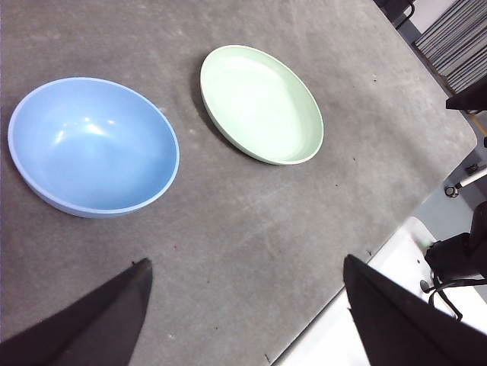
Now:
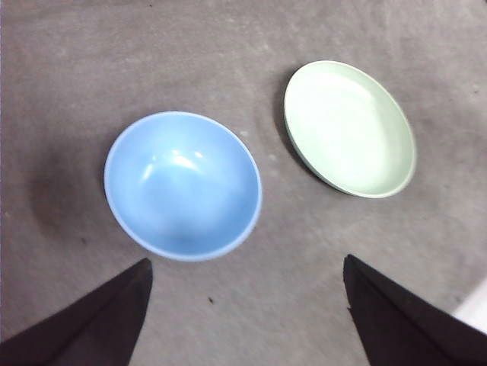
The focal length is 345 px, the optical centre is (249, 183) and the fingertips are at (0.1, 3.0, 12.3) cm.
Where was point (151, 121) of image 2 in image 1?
[58, 85]
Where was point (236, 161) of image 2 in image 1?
[154, 128]
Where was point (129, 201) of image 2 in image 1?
[38, 165]
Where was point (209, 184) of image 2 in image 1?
[126, 152]
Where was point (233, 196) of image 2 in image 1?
[150, 161]
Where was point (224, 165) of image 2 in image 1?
[141, 132]
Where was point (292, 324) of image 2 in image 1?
[218, 280]
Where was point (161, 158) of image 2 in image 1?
[73, 126]
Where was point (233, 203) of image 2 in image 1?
[151, 167]
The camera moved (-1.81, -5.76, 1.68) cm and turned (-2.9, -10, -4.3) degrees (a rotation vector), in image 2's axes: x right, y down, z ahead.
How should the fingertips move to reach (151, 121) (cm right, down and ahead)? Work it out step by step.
Match in image 1: (58, 85)
Lens distortion: small
Without the rotation = (58, 85) rotated by (2.9, 10, 4.3) degrees = (136, 63)
Disparity in y = 63 - 121 = -58 px
Pixels from centre = 63 - 183 = -120 px
Depth = (focal length * move down - pixels from centre * move ahead) / disparity = (345 * (-5.76) - (-120) * 1.68) / (-58) = (-1987.2 - (-201.6)) / (-58) = -1785.6 / (-58) = 30.8 cm
Right of the camera = (x - centre x) * depth / focal length = (151 - 249) * 30.8 / 345 = -8.7 cm
Down from the camera = (y - centre y) * depth / focal length = (121 - 183) * 30.8 / 345 = -5.5 cm
From the fingertips = (right, down, depth) - fingertips = (-8.7, -5.5, 30.8) - (0.1, 3.0, 12.3) = (-8.8, -8.5, 18.5) cm
Would the fingertips close on that exact spot? no
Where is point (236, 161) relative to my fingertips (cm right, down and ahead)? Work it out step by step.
Match in image 1: (154, 128)
Lens distortion: small
Without the rotation = (154, 128) rotated by (2.9, 10, 4.3) degrees = (221, 107)
Disparity in y = 107 - 161 = -54 px
Pixels from centre = 107 - 183 = -76 px
Depth = (focal length * move down - pixels from centre * move ahead) / disparity = (345 * (-5.76) - (-76) * 1.68) / (-54) = (-1987.2 - (-127.68)) / (-54) = -1859.52 / (-54) = 34.4 cm
Right of the camera = (x - centre x) * depth / focal length = (236 - 249) * 34.4 / 345 = -1.3 cm
Down from the camera = (y - centre y) * depth / focal length = (161 - 183) * 34.4 / 345 = -2.2 cm
From the fingertips = (right, down, depth) - fingertips = (-1.3, -2.2, 34.4) - (0.1, 3.0, 12.3) = (-1.4, -5.2, 22.1) cm
Would the fingertips close on that exact spot? no
